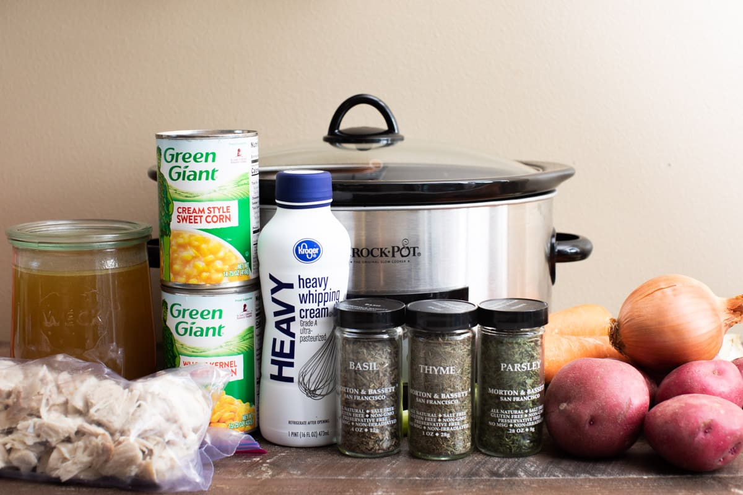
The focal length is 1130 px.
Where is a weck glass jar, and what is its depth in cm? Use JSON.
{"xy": [83, 292], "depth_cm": 87.9}
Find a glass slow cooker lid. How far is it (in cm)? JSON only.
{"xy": [404, 167], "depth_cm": 95.0}
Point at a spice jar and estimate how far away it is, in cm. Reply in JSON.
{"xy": [441, 378], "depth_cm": 81.3}
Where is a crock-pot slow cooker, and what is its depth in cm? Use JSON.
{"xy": [434, 212], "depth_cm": 89.3}
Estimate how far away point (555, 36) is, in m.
1.130
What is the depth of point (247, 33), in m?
1.117
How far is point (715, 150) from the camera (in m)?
1.154
